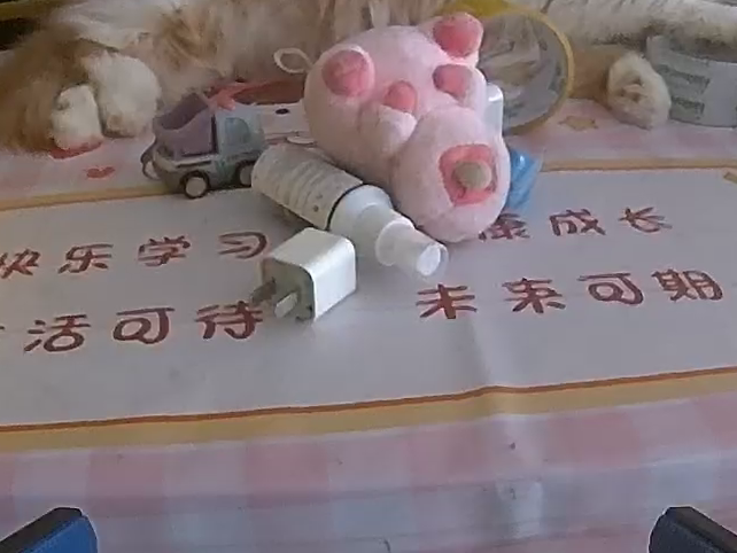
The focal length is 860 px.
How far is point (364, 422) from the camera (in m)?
0.287
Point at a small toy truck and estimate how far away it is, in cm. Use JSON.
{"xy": [207, 146], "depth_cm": 43.1}
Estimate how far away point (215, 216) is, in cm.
41.9
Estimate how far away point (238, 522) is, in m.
0.266
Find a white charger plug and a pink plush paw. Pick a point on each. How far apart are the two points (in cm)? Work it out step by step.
White charger plug: pixel (310, 274), depth ≈ 32.4 cm
Pink plush paw: pixel (400, 126), depth ≈ 35.7 cm
Difference across the image ≈ 7.3 cm
Depth difference = 35.7 − 32.4 = 3.3 cm
Straight-line distance = √(difference across the image² + depth difference²) = √(7.3² + 3.3²) = 8.0 cm
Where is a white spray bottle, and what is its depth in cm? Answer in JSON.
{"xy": [344, 209], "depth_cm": 36.1}
